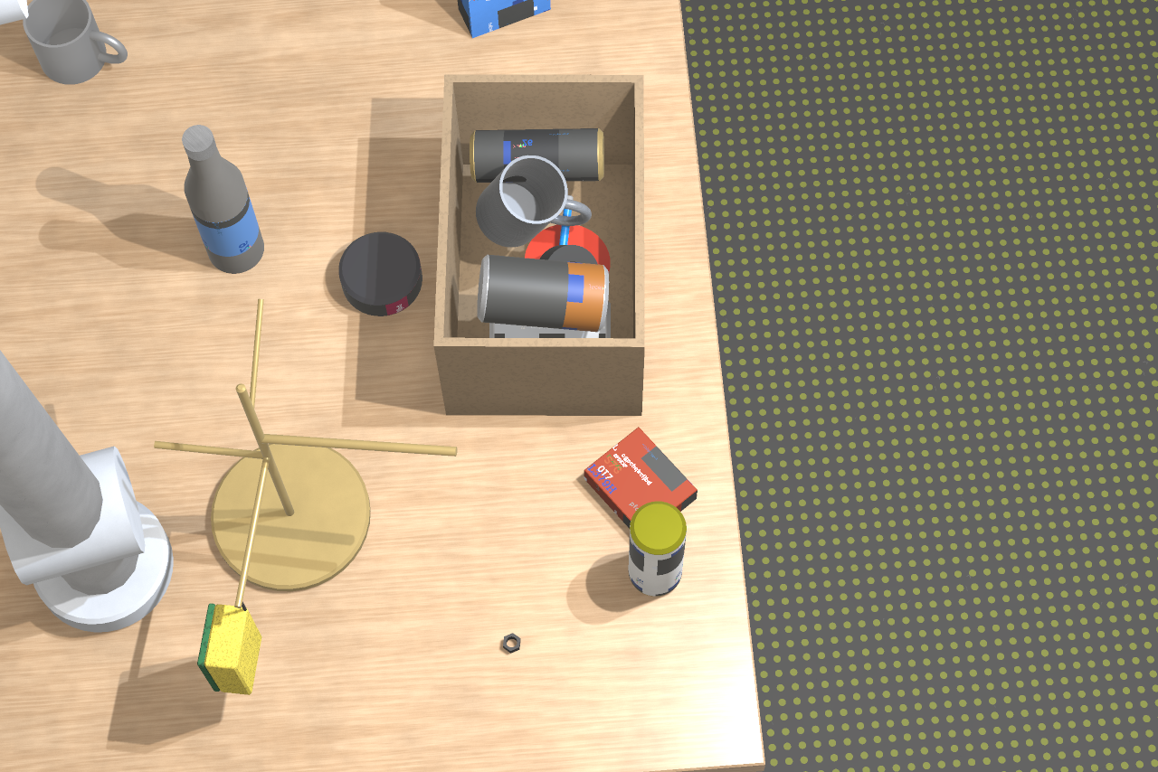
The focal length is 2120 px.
The camera sees the mug at pixel (69, 41) at a depth of 2.35 metres.
The distance between the lens and the spot at pixel (598, 240) is 2.18 metres.
Along the camera's viewing axis, the can at pixel (657, 548) is 1.97 metres out.
Looking through the camera, the spot at pixel (507, 727) is about 2.04 metres away.
In camera coordinates, the spot at pixel (116, 560) has a depth of 1.97 metres.
The depth of the spot at pixel (545, 326) is 2.06 metres.
